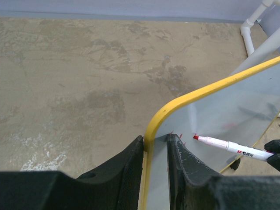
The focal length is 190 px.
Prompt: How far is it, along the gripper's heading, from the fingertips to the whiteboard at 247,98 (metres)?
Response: around 0.071 m

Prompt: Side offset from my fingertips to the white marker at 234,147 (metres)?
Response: right: 0.071 m

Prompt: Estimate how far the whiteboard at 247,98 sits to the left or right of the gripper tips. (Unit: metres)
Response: right: 0.100 m

